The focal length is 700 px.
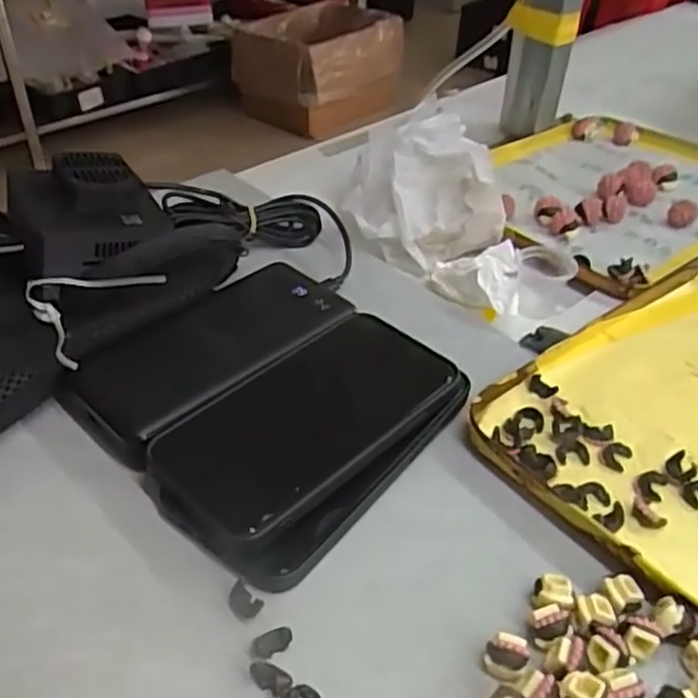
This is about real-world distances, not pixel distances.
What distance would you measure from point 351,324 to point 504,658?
0.194m

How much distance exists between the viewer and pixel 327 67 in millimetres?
2476

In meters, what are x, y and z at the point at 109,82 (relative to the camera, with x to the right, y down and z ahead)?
(-0.832, -0.923, 2.442)

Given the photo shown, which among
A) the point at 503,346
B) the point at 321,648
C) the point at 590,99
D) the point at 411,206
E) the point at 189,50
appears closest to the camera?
the point at 321,648

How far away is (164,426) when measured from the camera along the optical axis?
335 mm

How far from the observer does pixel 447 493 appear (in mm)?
339

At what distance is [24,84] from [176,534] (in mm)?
2399

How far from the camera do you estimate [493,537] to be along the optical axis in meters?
0.322

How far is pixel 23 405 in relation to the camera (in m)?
0.348

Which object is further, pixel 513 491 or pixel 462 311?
pixel 462 311

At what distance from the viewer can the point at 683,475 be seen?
34.9 cm

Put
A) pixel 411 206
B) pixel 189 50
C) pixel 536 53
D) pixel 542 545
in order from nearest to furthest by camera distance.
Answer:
pixel 542 545 → pixel 411 206 → pixel 536 53 → pixel 189 50

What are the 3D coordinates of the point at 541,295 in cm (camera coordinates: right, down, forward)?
(12.9, -3.5, 48.1)

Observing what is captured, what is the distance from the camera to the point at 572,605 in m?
0.286

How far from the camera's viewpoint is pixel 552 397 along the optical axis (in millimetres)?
386

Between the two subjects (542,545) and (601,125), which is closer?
(542,545)

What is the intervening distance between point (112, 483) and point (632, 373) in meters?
0.294

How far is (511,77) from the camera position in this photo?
0.663 metres

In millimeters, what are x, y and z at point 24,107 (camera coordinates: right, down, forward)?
(-1062, -788, 2284)

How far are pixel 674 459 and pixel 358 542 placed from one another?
165mm

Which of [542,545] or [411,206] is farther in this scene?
[411,206]

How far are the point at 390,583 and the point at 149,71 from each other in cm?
258.7

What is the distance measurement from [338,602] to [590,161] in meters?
0.486
